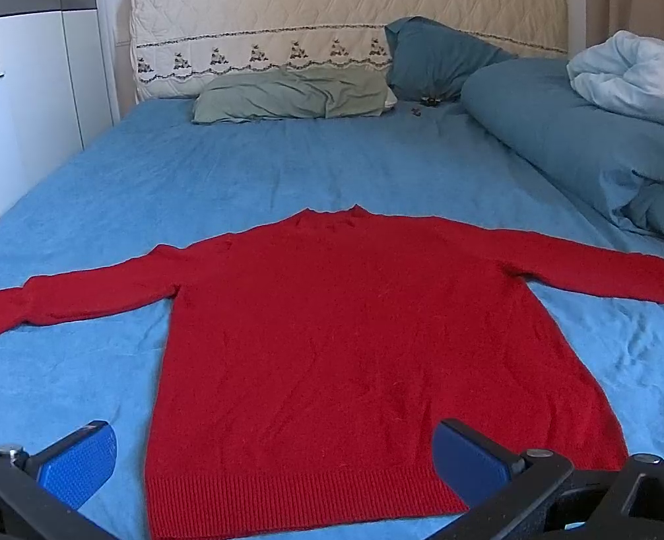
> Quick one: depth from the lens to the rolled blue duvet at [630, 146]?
It's 30.2 inches away.
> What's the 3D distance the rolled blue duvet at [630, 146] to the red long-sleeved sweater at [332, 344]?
The distance is about 26.9 inches.
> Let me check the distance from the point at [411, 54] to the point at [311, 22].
Around 15.7 inches.
